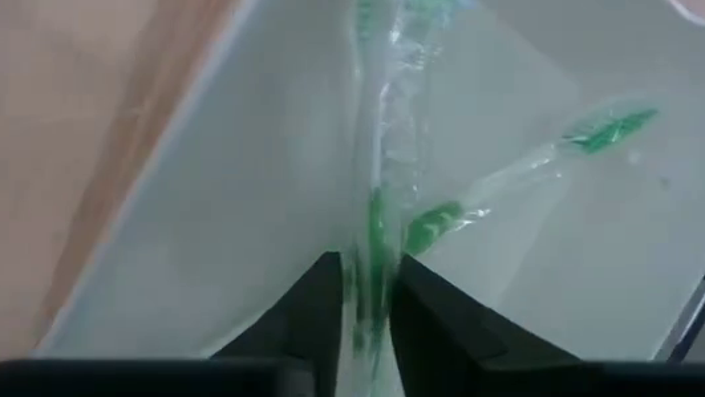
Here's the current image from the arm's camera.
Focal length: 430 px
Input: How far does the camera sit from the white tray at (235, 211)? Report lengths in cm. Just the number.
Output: 14.0
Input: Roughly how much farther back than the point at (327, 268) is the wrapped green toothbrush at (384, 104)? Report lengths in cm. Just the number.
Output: 5.1
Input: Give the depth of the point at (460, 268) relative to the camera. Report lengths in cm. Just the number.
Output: 16.9
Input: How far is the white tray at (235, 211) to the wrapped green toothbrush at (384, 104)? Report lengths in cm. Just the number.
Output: 6.1
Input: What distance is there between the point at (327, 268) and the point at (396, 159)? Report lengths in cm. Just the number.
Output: 6.7
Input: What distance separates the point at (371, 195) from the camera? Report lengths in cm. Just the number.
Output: 14.6
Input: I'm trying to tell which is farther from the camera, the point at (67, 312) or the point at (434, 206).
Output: point at (434, 206)
